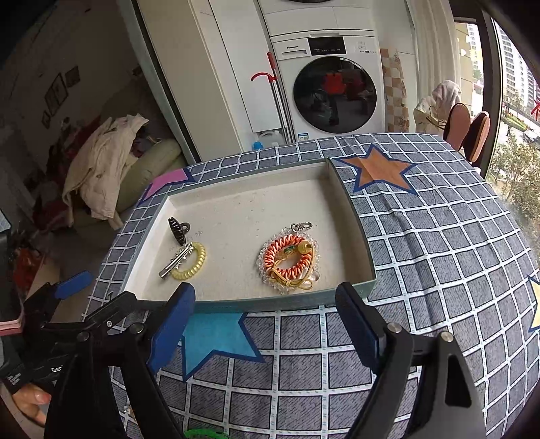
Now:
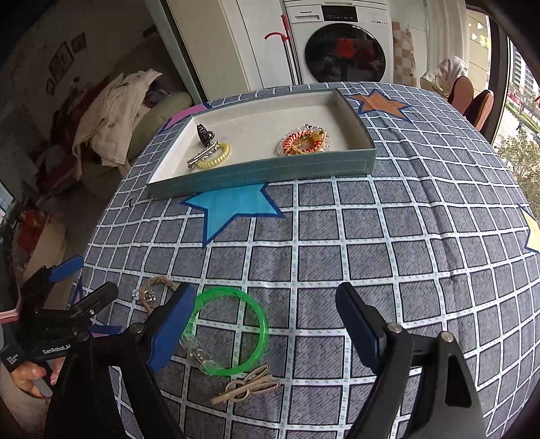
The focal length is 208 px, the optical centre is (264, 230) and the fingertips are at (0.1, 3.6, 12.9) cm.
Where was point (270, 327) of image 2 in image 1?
out of view
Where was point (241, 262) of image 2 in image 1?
[221, 405]
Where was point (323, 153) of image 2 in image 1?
[310, 292]
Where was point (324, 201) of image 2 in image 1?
[308, 342]
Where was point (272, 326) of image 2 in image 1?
out of view
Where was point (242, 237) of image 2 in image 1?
[221, 380]
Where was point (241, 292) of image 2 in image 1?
[223, 434]
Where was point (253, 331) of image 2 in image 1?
out of view
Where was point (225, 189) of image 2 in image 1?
[202, 314]
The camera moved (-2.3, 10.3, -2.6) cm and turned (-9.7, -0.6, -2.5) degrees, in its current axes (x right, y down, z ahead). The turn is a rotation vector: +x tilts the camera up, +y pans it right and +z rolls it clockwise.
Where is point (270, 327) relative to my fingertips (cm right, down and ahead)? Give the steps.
In image 1: out of view, so can't triangulate
Depth ≈ 15.0 cm
Right of the camera ≈ 0.5 cm
Down from the camera ≈ 7.6 cm
From the fingertips = (right, down, depth) − fingertips = (0.5, 7.6, 15.0) − (0.1, 3.6, 12.9) = (0.4, 4.0, 2.1) cm
Between the fingers? no
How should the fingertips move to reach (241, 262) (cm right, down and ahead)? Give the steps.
In image 1: (221, 405)
Lens distortion: too large to triangulate
Depth ≈ 18.7 cm
Right of the camera = (x − centre x) × depth / focal length = (241 − 264) × 18.7 / 208 = -2.1 cm
Down from the camera = (y − centre y) × depth / focal length = (262 − 230) × 18.7 / 208 = 2.9 cm
From the fingertips = (right, down, depth) − fingertips = (-2.1, 2.9, 18.7) − (0.1, 3.6, 12.9) = (-2.2, -0.7, 5.8) cm
Between the fingers? no
